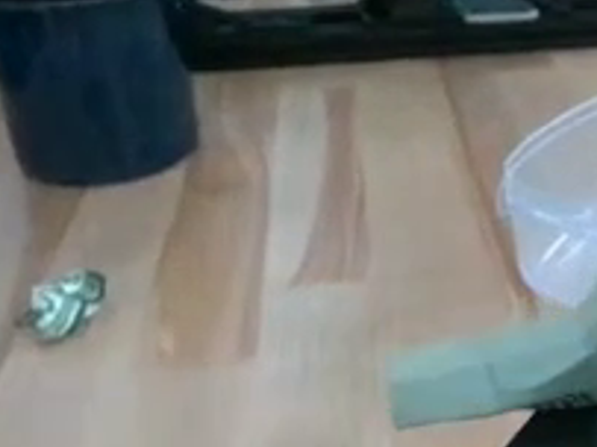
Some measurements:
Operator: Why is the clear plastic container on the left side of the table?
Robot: The clear plastic container is actually on the right side.
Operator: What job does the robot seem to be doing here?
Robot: It may be tidying small items on a table, but a single photo doesn't make the task certain.
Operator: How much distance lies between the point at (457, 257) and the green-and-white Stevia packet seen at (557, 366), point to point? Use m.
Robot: 0.298 m or so.
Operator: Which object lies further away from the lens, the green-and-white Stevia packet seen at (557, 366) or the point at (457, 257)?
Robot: The point at (457, 257) is the farther one.
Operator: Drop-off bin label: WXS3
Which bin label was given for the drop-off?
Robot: WXS3
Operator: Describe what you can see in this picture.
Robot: A wooden tabletop holds a dark blue cylindrical container, a small crumpled shiny green and silver item and a clear plastic container, with black items along the top and a pale green gripper finger at the lower right.
